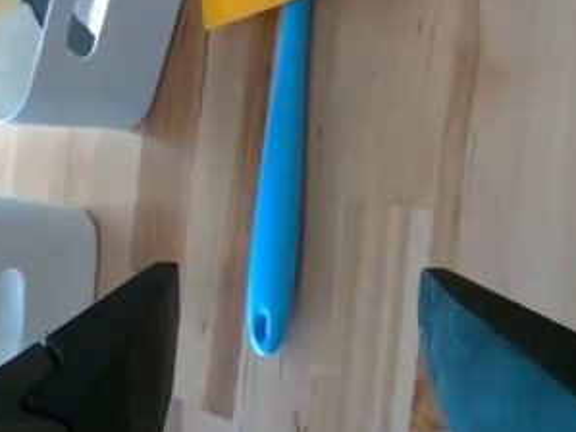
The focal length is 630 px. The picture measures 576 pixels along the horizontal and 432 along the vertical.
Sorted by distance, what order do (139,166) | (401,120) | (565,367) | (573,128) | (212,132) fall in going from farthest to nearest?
(139,166) → (212,132) → (401,120) → (573,128) → (565,367)

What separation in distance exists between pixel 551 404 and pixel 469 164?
0.18 m

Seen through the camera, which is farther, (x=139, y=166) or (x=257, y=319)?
(x=139, y=166)

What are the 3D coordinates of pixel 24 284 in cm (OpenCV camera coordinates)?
(-14.0, 3.6, 32.2)

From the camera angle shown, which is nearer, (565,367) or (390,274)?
(565,367)

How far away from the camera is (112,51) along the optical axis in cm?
30.8

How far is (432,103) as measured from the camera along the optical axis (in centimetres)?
25.1

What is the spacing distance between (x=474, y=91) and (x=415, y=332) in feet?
0.32

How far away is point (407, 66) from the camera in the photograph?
258 mm

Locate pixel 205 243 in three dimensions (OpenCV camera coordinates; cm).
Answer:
(-4.3, 1.4, 32.0)

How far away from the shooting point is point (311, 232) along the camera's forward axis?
28.2 centimetres

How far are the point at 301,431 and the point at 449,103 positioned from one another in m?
0.15

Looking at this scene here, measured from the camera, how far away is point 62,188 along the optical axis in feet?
1.29

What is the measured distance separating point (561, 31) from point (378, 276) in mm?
114

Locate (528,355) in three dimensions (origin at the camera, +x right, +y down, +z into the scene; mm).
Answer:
(27, 16, 74)

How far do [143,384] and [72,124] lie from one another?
10.22 inches

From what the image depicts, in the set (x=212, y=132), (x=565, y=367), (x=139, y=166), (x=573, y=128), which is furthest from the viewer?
(x=139, y=166)

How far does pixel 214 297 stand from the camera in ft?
1.03

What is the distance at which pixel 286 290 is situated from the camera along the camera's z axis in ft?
0.91

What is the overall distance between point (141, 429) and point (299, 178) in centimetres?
20.3

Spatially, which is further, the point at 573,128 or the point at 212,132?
the point at 212,132

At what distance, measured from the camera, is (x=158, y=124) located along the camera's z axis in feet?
1.12

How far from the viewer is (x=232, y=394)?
1.001 feet
